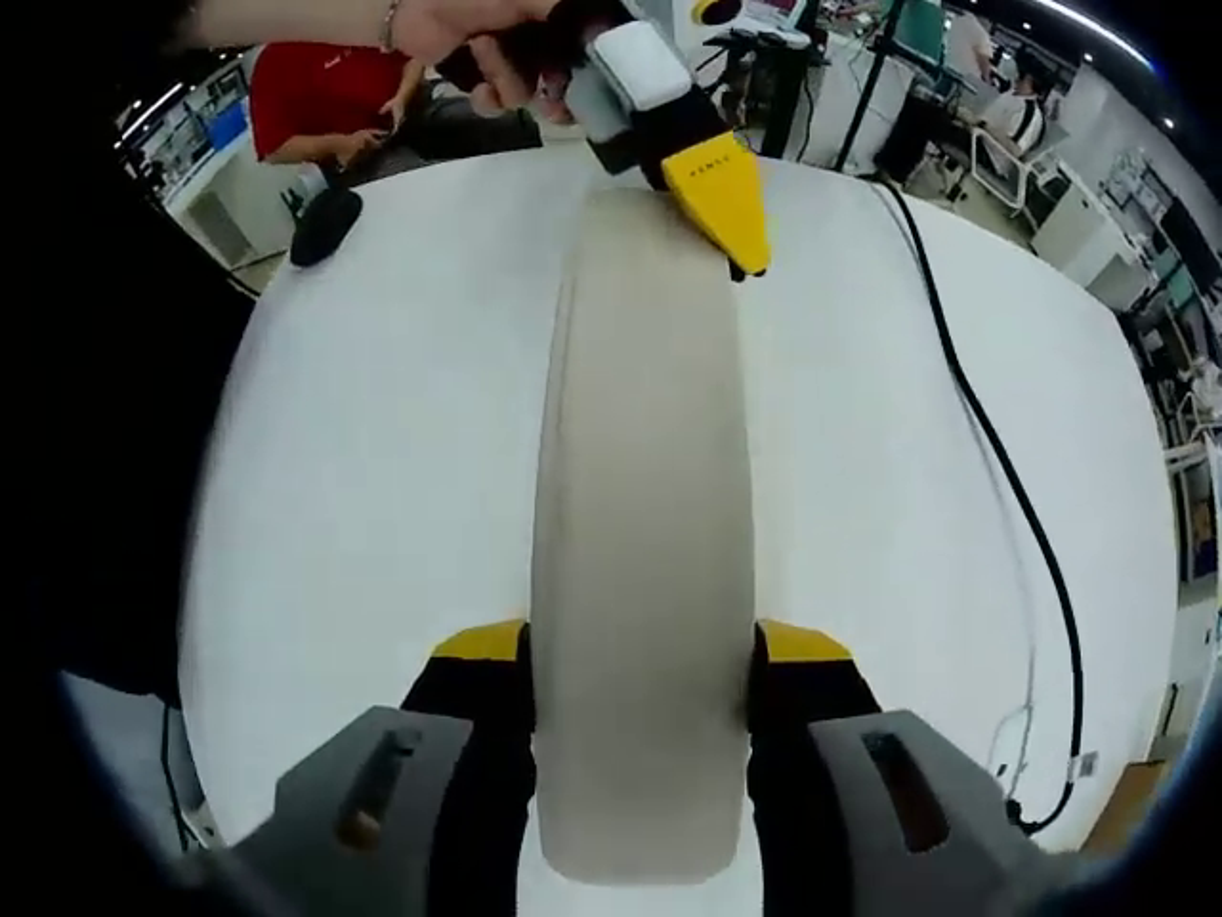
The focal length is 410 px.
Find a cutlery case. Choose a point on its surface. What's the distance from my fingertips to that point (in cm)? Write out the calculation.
Where the fingertips would meet: pixel (666, 610), depth ≈ 12.8 cm
Cutlery case: pixel (640, 516), depth ≈ 10.0 cm
Forward = object depth − fingertip depth = 10.0 − 12.8 = -2.8 cm
Right of the fingertips ≈ -0.9 cm
Down from the fingertips ≈ -3.8 cm
Straight-line distance = √(forward² + right² + down²) = √((-2.8)² + (-0.9)² + (-3.8)²) = 4.8 cm
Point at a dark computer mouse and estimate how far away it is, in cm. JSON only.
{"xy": [323, 224], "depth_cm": 22.5}
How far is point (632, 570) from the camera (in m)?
0.095
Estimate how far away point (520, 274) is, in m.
0.218
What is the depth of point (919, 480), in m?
0.171
